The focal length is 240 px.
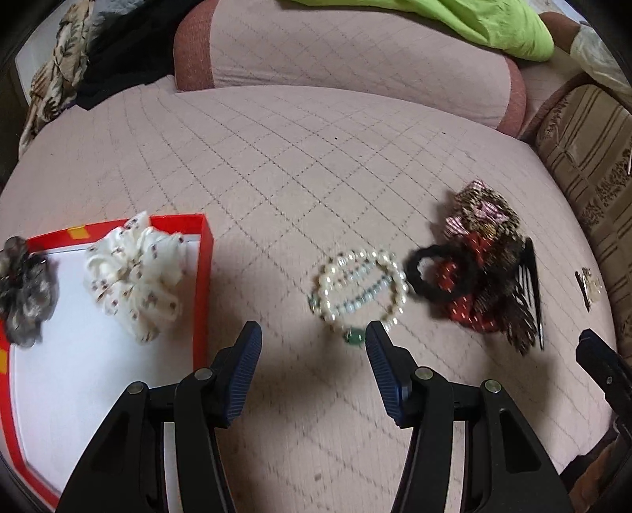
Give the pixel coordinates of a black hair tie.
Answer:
[441, 272]

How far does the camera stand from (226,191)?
199 mm

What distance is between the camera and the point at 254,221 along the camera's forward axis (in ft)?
0.62

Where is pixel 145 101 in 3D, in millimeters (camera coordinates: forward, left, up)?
(287, 310, 298)

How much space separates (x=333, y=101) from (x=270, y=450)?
405 millimetres

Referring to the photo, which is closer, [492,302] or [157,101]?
[492,302]

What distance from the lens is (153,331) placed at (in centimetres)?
11.8

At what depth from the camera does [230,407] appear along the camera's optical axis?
66 millimetres

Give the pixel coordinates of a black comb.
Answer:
[531,287]

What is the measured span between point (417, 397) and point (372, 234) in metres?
0.14

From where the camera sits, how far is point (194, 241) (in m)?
0.17

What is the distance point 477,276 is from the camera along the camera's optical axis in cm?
15.2

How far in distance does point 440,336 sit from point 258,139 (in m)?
0.26

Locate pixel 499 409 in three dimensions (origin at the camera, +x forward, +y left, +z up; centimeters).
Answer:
(4.9, -5.8, -4.6)

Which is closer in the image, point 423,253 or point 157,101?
point 423,253

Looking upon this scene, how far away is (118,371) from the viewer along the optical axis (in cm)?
11.4

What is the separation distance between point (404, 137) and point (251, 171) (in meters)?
0.20

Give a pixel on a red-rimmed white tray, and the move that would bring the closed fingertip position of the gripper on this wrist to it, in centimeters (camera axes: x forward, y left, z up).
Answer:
(203, 276), offset (1.5, 7.2, 2.7)

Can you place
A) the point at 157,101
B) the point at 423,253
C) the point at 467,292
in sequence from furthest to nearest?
1. the point at 157,101
2. the point at 423,253
3. the point at 467,292

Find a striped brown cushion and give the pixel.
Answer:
(593, 150)

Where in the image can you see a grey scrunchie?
[23, 292]

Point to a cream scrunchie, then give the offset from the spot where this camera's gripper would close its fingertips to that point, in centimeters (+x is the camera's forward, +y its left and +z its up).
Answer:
(134, 272), offset (-1.3, 10.9, 3.0)

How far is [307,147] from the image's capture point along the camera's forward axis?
236 mm
